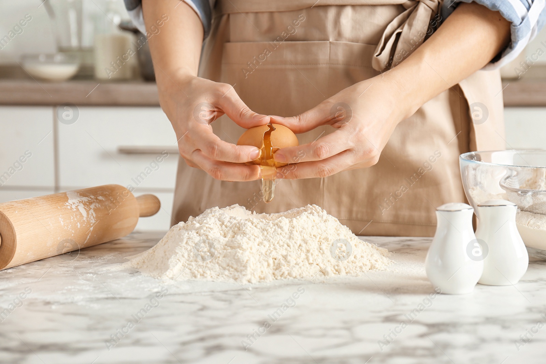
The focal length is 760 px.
Looking at this picture, how long is the brown egg at x=275, y=140?
A) 62 millimeters
B) 36 millimeters
Answer:
A
Looking at the brown egg at x=275, y=140, how wide is it?
A) 27 millimeters
B) 44 millimeters
C) 117 millimeters
D) 72 millimeters
Answer:
B
Tell me the width of the white ceramic salt shaker at x=453, y=250 in the real world.
A) 80 millimeters
B) 47 millimeters
C) 28 millimeters
D) 137 millimeters
Answer:
B
Can you estimate how long the pile of flour at x=258, y=248 is?
A) 63 millimeters
B) 162 millimeters
C) 260 millimeters
D) 101 millimeters
Answer:
C
Please tell me how long the white ceramic salt shaker at x=453, y=250 is.
A) 179 millimeters
B) 862 millimeters
C) 392 millimeters
D) 81 millimeters
Answer:
D
Whats the length of the white bowl on shelf at x=51, y=66
A) 259 millimeters
B) 129 millimeters
Answer:
B
